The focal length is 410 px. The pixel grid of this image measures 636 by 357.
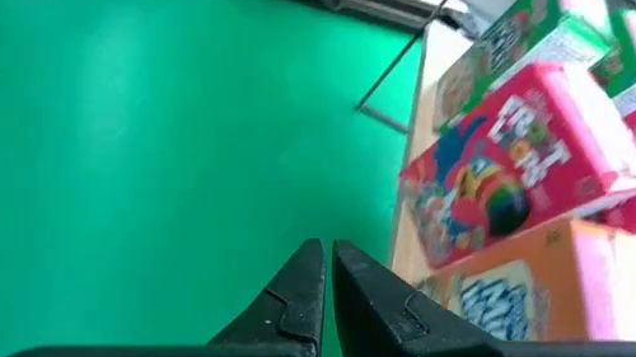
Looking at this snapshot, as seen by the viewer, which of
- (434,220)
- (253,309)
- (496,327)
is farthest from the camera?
(434,220)

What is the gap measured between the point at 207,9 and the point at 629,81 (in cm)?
43.5

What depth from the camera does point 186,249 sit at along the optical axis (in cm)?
35.7

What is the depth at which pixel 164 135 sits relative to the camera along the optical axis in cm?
40.2

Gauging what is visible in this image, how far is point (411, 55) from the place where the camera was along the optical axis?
642 millimetres

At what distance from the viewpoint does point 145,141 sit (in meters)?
0.39

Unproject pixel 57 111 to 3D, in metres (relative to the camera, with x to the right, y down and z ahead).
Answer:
(-0.240, -0.062, 0.367)

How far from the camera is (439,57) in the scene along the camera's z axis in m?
0.40

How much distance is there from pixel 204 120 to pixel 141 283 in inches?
7.11

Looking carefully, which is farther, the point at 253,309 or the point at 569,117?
the point at 569,117

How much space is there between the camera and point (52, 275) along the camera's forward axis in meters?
0.30

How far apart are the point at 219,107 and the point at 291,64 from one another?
12.7 centimetres

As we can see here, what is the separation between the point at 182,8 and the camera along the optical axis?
1.615 feet

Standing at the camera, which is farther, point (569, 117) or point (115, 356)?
point (569, 117)

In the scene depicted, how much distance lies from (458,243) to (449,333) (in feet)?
0.63

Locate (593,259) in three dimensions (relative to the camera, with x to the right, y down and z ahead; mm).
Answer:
(97, 29, 149)

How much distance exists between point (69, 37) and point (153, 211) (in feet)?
0.69

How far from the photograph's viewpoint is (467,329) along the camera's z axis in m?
0.06

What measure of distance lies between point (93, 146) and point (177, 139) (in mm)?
77

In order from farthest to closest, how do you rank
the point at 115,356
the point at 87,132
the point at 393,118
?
1. the point at 393,118
2. the point at 87,132
3. the point at 115,356

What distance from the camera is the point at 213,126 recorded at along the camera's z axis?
43.1cm

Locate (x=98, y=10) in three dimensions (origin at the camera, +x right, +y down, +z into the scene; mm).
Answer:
(-240, -183, 440)

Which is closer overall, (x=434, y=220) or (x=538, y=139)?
(x=538, y=139)
